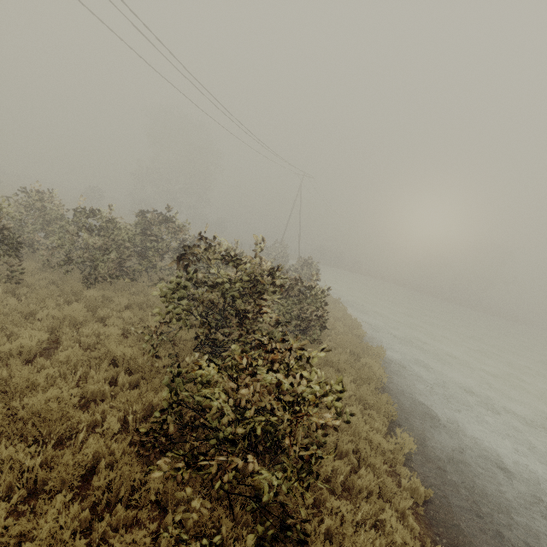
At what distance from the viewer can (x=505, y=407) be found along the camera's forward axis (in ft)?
37.5

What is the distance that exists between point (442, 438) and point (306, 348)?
4586 millimetres

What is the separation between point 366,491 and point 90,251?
11953 mm

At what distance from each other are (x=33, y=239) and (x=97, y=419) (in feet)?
33.3

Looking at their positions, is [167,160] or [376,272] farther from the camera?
[376,272]

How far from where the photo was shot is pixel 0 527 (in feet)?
9.40

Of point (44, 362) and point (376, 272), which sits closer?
point (44, 362)

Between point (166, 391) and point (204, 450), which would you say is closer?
point (166, 391)

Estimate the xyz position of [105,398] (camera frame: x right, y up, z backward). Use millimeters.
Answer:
(-3437, -2563, -5598)

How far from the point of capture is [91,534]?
11.3 ft

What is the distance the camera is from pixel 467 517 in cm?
533

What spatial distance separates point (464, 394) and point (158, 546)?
1249 cm

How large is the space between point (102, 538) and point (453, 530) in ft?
18.9

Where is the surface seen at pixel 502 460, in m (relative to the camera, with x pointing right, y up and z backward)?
(6.33, -5.17, -7.57)

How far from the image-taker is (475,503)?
5.73m

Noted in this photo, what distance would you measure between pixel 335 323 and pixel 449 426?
586 centimetres

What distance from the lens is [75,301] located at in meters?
9.21

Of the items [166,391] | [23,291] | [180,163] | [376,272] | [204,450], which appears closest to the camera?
[166,391]

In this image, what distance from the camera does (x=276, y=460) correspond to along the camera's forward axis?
5004mm

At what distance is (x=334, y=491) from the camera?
198 inches

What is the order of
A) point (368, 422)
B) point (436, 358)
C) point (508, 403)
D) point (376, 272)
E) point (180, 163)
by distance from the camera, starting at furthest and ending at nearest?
1. point (376, 272)
2. point (180, 163)
3. point (436, 358)
4. point (508, 403)
5. point (368, 422)

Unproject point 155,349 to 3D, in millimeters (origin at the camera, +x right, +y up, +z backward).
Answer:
(-2678, -1711, -6188)
